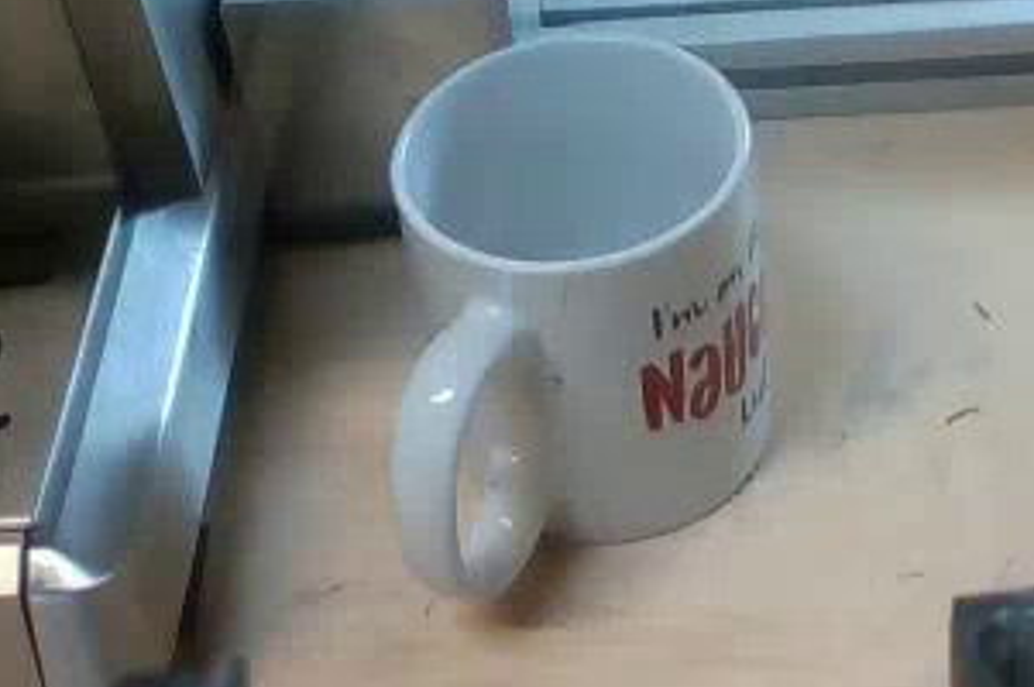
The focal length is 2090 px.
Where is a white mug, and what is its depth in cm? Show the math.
Location: (575, 173)
Edges: (580, 36), (580, 541)
Size in pixels = 541 − 36 = 505 px
Physical size ≈ 12.0 cm
Depth = focal length × physical size ÷ size in pixels = 2090 × 12.0 ÷ 505 = 49.7 cm
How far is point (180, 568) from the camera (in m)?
0.488
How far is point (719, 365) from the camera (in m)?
0.477
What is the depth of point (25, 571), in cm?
45.2
